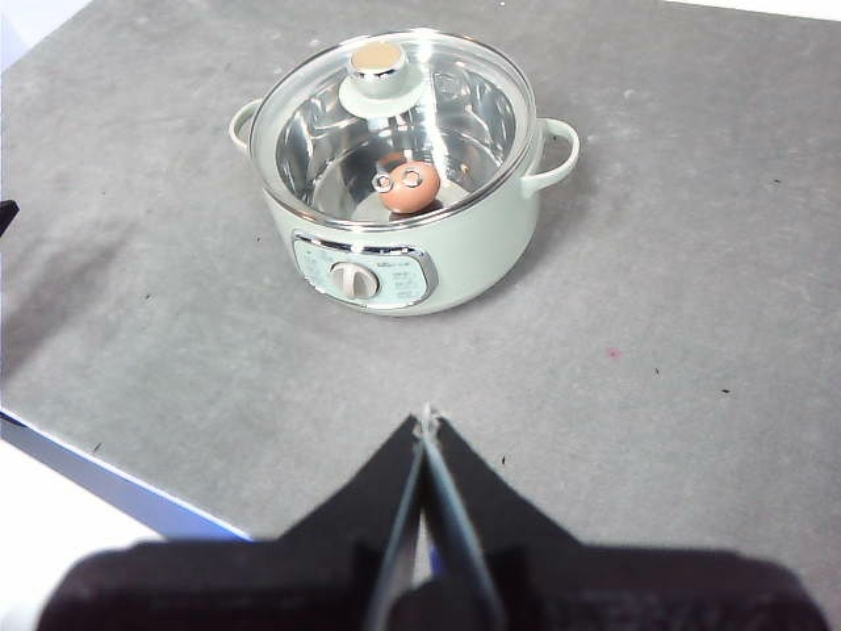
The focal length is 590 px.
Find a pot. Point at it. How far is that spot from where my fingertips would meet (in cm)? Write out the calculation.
Where the fingertips would meet: at (430, 428), depth ≈ 13.4 cm
Pot: at (447, 270), depth ≈ 47.3 cm
Ahead = object depth - fingertip depth = 47.3 - 13.4 = 33.9 cm
Right of the fingertips ≈ 1.3 cm
Down from the fingertips ≈ -6.1 cm
Straight-line distance = √(ahead² + right² + down²) = √(33.9² + 1.3² + (-6.1)²) = 34.5 cm
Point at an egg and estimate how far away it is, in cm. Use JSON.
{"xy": [418, 184], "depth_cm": 52.9}
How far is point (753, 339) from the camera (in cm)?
49.2
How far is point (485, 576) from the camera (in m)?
0.074
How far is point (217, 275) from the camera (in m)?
0.597
